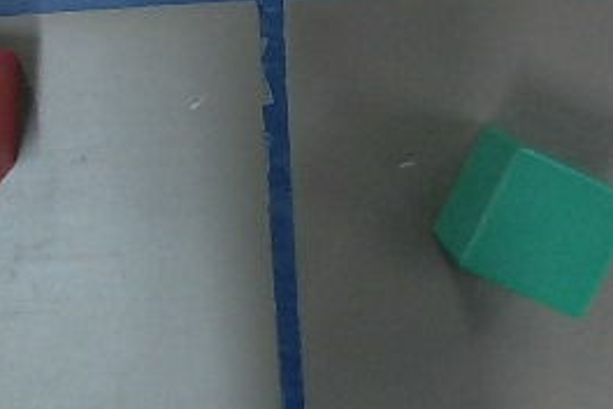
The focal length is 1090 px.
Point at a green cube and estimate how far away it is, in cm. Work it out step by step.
Pixel: (530, 224)
Opposite edges: (456, 186), (610, 263)
Size in the image = sqrt((610 - 456)^2 + (263 - 186)^2) = 172 px
Actual size ≈ 6.3 cm
Distance from the camera = focal length * actual size / size in the image = 1090 * 6.3 / 172 = 39.9 cm
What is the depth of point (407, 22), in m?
0.428
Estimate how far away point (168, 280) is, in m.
0.452
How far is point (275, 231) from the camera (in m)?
0.446
